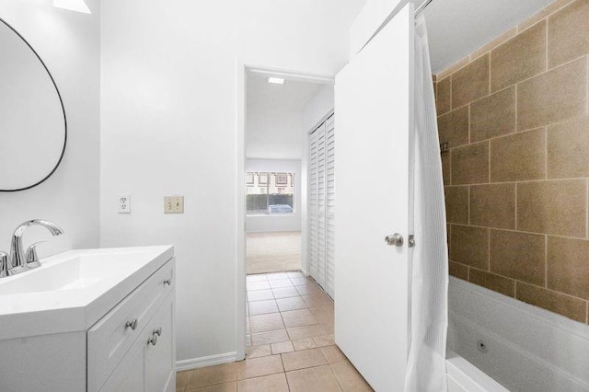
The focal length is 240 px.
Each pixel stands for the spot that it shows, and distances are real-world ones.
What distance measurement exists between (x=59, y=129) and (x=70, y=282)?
0.71m

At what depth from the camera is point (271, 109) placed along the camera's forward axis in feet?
11.8

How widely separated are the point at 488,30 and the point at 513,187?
3.22 feet

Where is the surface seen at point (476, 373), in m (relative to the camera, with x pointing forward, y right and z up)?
(0.90, 0.69, -0.68)

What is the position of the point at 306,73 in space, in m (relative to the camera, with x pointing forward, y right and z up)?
(1.72, 0.08, 0.90)

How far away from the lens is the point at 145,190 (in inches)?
58.6

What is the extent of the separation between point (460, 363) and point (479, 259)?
906 mm

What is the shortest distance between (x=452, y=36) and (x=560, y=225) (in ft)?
4.27

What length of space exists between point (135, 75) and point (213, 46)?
1.73ft

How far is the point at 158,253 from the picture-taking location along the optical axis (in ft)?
3.54

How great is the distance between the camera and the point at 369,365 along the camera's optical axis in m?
1.35

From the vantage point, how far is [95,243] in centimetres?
139

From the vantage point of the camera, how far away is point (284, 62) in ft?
5.49

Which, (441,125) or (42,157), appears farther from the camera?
(441,125)

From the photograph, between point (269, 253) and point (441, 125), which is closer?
point (441, 125)

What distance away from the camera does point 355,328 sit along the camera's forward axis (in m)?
1.49

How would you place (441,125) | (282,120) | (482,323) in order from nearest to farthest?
(482,323) < (441,125) < (282,120)

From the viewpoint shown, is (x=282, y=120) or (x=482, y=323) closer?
(x=482, y=323)

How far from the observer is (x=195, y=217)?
5.12ft

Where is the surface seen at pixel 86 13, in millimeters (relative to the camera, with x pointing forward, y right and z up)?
(1222, -1077, 948)

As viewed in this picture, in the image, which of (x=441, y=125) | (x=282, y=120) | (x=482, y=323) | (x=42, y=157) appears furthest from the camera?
(x=282, y=120)

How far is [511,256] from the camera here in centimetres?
142

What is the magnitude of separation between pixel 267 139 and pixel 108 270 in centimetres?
465
